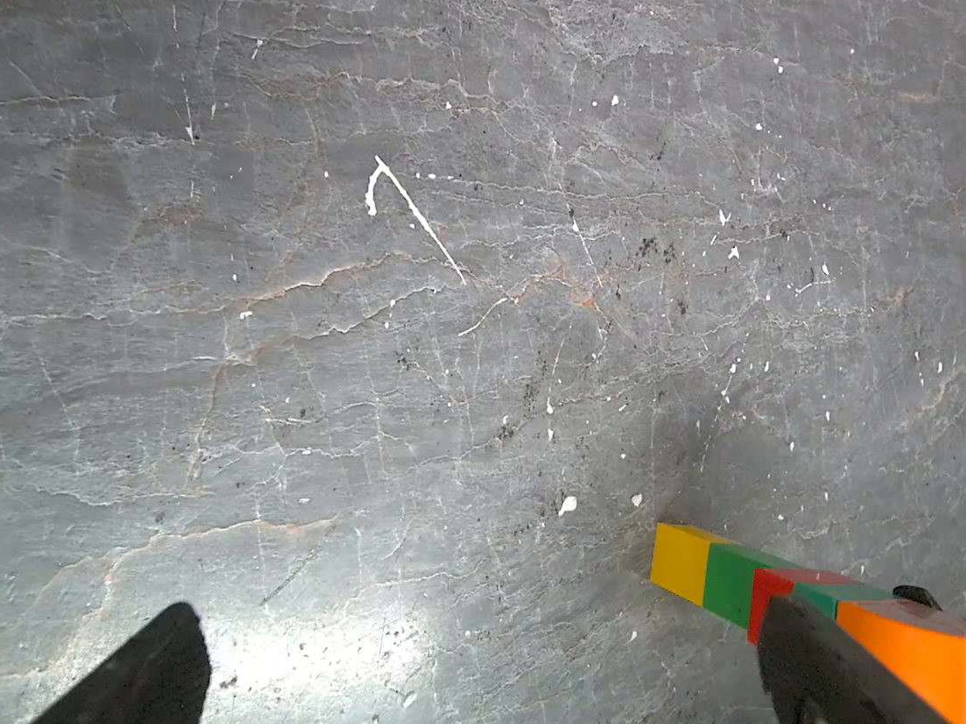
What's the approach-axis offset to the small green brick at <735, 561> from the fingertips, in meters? It's 0.153 meters.
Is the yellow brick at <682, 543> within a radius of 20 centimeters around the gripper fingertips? no
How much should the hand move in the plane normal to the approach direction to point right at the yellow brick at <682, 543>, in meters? In the gripper's frame, pointing the fingers straight at the yellow brick at <682, 543> calls for a shift of 0.110 meters to the right and 0.176 meters down.
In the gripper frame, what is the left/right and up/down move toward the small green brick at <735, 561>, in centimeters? Go 12.5 centimeters to the right and 15.7 centimeters down.
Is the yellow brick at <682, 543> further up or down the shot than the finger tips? In the shot, the yellow brick at <682, 543> appears further up.
